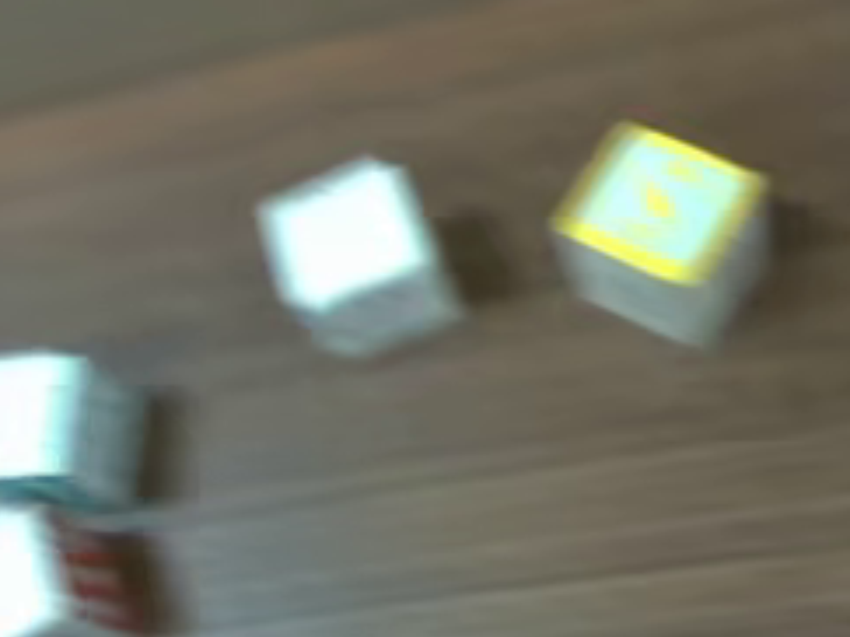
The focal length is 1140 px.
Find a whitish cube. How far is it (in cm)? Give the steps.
Location: (659, 222)
Endpoints: (576, 192), (756, 277)
Size in the image = sqrt((756 - 576)**2 + (277 - 192)**2) = 199 px
Actual size ~ 4.4 cm
Depth = focal length * actual size / size in the image = 1140 * 4.4 / 199 = 25.2 cm
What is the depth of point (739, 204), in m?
0.232
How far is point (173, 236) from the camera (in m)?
0.311
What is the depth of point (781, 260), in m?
0.257
